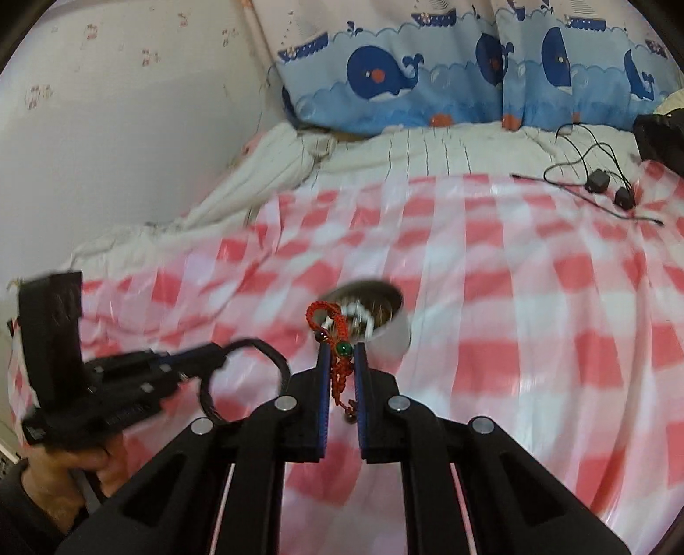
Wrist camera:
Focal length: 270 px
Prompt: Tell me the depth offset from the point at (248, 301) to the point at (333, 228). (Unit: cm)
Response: ~14.4 centimetres

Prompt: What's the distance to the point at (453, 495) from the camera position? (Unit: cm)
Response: ~4.1 centimetres

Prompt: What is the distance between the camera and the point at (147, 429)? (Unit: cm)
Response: ~22.8 centimetres

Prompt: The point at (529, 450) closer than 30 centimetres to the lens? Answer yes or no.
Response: yes

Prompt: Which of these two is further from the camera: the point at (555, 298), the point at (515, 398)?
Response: the point at (555, 298)

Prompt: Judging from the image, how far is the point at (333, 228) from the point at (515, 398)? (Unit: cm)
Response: ~42.1 centimetres

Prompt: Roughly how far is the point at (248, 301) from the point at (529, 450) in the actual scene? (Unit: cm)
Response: ~36.4 centimetres

